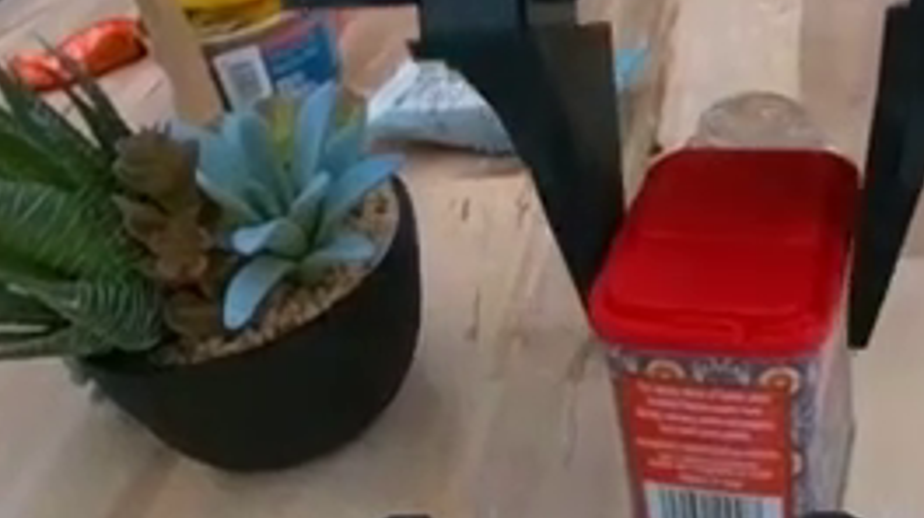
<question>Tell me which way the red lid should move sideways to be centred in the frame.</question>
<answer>left</answer>
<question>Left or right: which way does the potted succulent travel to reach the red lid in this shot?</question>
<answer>right</answer>
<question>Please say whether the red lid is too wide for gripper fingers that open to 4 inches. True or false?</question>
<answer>false</answer>
